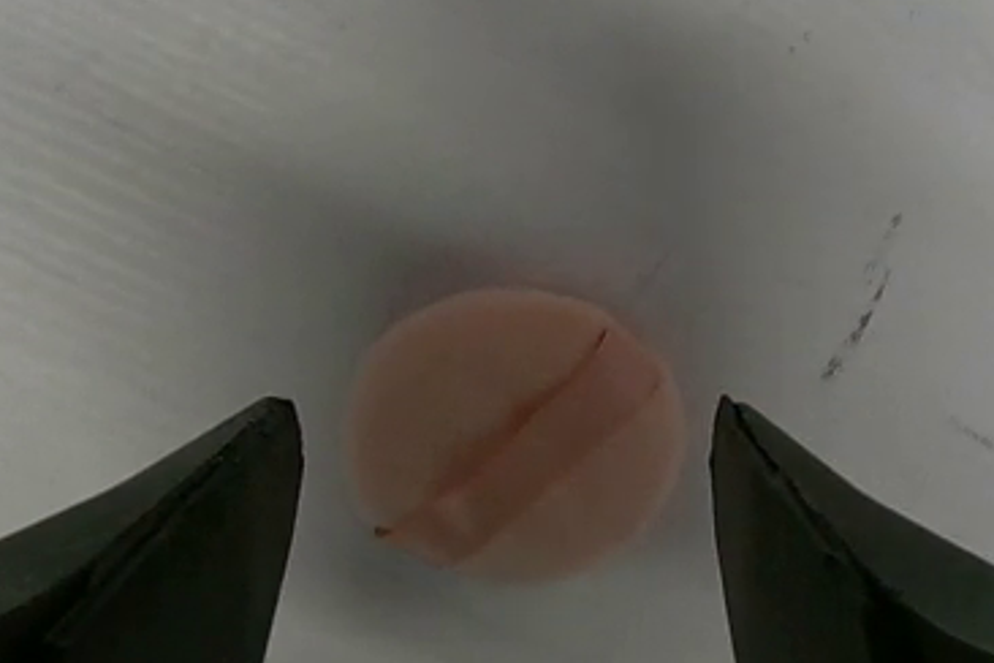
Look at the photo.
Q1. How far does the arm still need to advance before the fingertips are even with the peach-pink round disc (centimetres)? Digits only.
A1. 1.7

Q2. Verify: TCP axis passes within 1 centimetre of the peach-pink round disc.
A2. no

